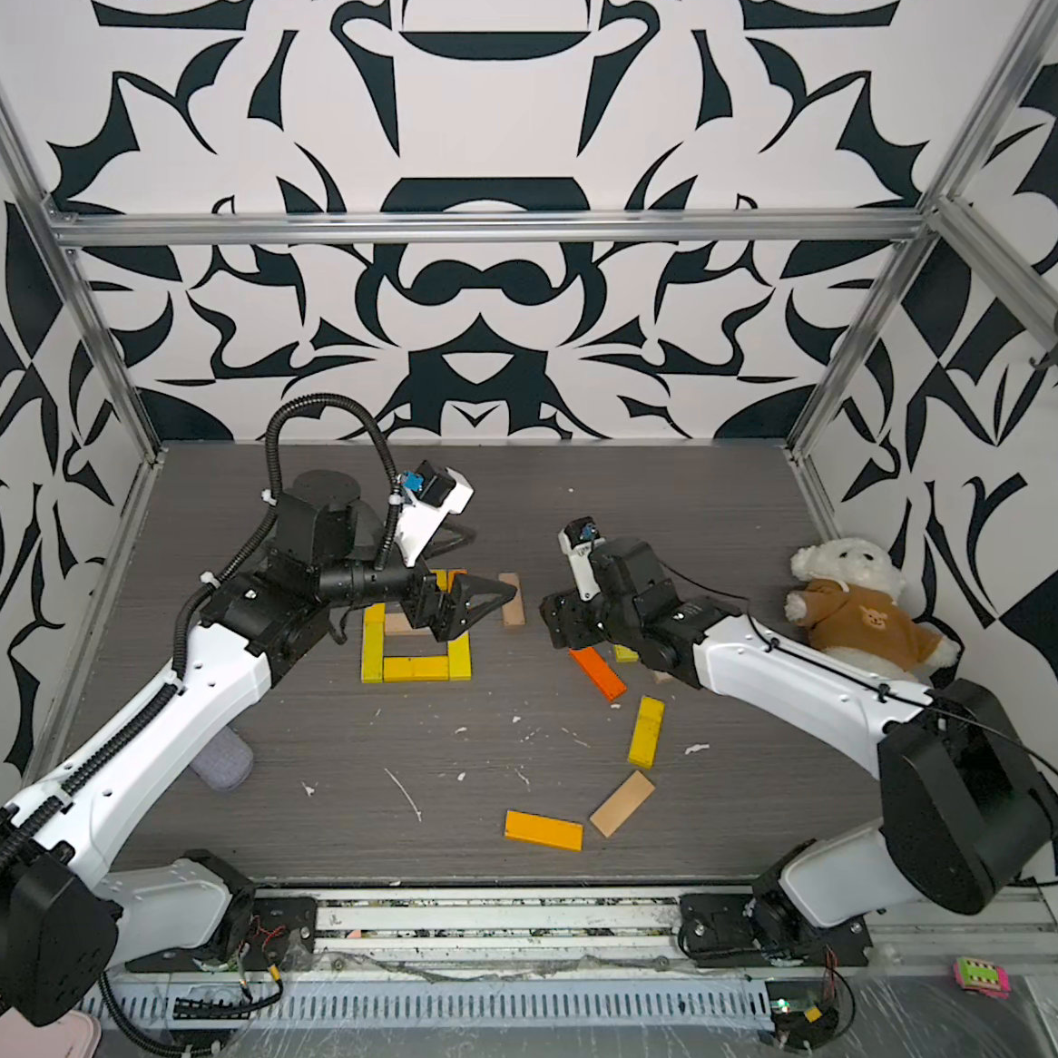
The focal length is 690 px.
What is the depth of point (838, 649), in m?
0.91
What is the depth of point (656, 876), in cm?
80.0
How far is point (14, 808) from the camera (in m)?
0.42
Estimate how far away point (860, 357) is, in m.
1.10
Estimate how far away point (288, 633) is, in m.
0.54
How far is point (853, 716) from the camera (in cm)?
49.2
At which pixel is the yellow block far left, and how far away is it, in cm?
(372, 657), 96.1 cm
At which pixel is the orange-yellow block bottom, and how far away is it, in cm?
(541, 831), 82.0 cm
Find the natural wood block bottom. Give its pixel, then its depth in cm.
(624, 802), 83.9 cm
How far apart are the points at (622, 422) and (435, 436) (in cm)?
33.9
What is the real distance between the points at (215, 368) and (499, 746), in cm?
75.3
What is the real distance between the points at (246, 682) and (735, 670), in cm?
40.3
